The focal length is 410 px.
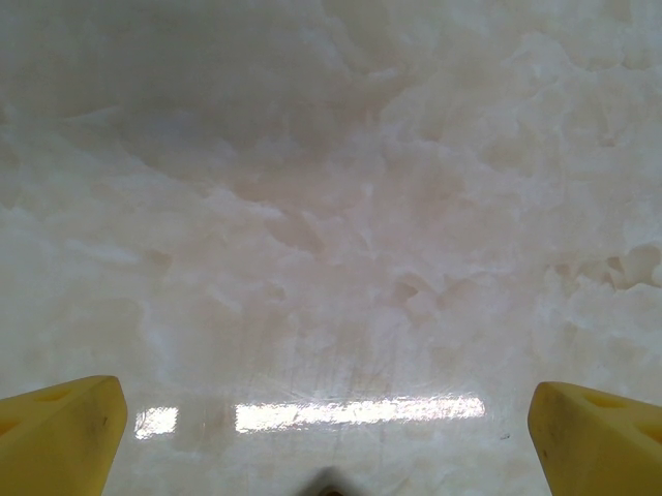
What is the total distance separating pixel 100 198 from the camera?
174mm

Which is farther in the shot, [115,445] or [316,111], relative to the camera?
[316,111]

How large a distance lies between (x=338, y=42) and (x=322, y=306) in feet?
0.41

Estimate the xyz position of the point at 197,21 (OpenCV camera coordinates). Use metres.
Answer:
(-0.055, -0.100, 0.175)

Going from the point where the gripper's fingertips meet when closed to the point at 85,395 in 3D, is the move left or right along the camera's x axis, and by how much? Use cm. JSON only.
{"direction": "left", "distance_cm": 4.8}

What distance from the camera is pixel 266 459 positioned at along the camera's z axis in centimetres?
20.3

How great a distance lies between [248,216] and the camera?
0.19 meters

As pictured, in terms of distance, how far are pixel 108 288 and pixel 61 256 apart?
2.3 centimetres

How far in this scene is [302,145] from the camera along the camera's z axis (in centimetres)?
19.1

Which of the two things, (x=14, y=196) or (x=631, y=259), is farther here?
(x=631, y=259)

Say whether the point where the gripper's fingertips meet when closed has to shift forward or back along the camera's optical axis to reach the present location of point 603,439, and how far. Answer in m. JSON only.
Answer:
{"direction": "back", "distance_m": 0.023}

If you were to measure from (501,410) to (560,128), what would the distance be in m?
0.16

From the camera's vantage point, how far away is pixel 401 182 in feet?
0.67

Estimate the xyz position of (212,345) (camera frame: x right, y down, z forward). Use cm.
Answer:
(-5.3, 4.4, 19.2)

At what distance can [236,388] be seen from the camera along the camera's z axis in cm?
19.7

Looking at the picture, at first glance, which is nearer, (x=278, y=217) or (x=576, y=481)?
(x=576, y=481)

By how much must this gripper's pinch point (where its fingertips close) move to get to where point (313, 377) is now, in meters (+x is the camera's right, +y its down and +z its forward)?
(-0.006, 0.029, 0.111)

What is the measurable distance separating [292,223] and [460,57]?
0.12 meters

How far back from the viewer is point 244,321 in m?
0.19

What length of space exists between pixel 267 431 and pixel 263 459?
0.01 m

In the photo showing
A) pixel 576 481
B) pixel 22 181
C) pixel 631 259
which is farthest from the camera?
pixel 631 259

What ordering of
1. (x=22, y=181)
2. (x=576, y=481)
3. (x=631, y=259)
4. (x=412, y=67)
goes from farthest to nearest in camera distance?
(x=631, y=259) > (x=412, y=67) > (x=22, y=181) > (x=576, y=481)

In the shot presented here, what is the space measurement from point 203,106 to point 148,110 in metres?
0.02

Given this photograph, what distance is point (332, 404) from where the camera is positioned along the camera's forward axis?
209 mm

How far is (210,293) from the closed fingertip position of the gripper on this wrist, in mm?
110

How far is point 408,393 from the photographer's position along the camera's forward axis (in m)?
0.22

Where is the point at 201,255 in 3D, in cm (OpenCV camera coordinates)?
(-5.6, 0.2, 18.6)
